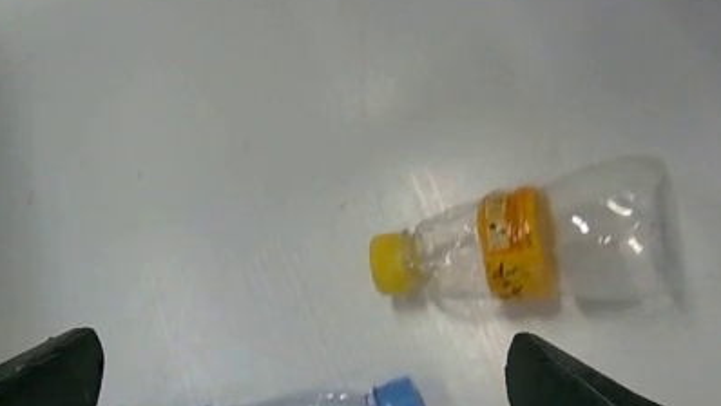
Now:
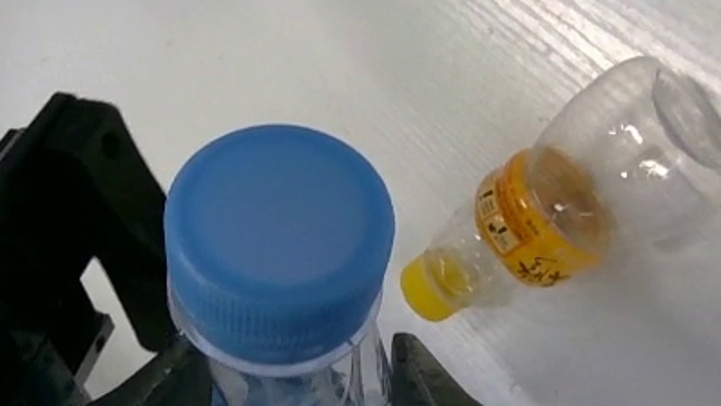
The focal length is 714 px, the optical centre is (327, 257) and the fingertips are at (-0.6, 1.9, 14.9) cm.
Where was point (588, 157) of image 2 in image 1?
[569, 217]
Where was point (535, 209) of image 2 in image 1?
[536, 227]
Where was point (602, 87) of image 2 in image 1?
[614, 167]
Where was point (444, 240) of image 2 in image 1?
[428, 228]
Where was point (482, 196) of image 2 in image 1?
[492, 201]
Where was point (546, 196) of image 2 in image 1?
[541, 224]
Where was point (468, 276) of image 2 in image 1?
[432, 265]
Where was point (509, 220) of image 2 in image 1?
[511, 226]
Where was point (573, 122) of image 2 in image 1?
[573, 185]
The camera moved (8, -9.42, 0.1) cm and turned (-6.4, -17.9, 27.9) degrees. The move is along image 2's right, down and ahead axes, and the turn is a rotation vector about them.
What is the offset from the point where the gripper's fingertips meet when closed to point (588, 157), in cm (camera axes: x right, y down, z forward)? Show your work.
Match in image 1: (569, 217)
Lens distortion: small
Corrected for the turn = (569, 217) rotated by (6.4, 17.9, -27.9) degrees = (776, -66)
Shift in y = -66 - 157 = -223 px
Pixels from centre = -66 - 257 = -323 px
Depth = (focal length · move down - pixels from centre · move ahead) / shift = (714 · (-9.42) - (-323) · 0.1) / (-223) = (-6725.88 - (-32.3)) / (-223) = -6693.58 / (-223) = 30.0 cm
Right of the camera = (x - centre x) · depth / focal length = (588 - 327) · 30.0 / 714 = 11.0 cm
Down from the camera = (y - centre y) · depth / focal length = (157 - 257) · 30.0 / 714 = -4.2 cm
From the fingertips = (right, down, depth) - fingertips = (11.0, -4.2, 30.0) - (-0.6, 1.9, 14.9) = (11.6, -6.1, 15.1) cm
Between the fingers? no
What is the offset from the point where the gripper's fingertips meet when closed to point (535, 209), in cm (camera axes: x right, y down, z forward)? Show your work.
Match in image 1: (536, 227)
Lens distortion: small
Corrected for the turn = (536, 227) rotated by (6.4, 17.9, -27.9) degrees = (741, -33)
Shift in y = -33 - 209 = -242 px
Pixels from centre = -33 - 257 = -290 px
Depth = (focal length · move down - pixels from centre · move ahead) / shift = (714 · (-9.42) - (-290) · 0.1) / (-242) = (-6725.88 - (-29)) / (-242) = -6696.88 / (-242) = 27.7 cm
Right of the camera = (x - centre x) · depth / focal length = (535 - 327) · 27.7 / 714 = 8.1 cm
Down from the camera = (y - centre y) · depth / focal length = (209 - 257) · 27.7 / 714 = -1.9 cm
From the fingertips = (right, down, depth) - fingertips = (8.1, -1.9, 27.7) - (-0.6, 1.9, 14.9) = (8.7, -3.8, 12.8) cm
Between the fingers? no
